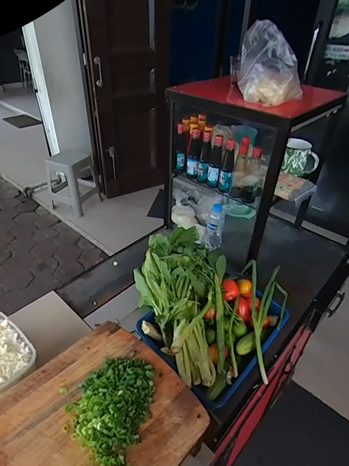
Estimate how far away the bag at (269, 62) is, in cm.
74.1
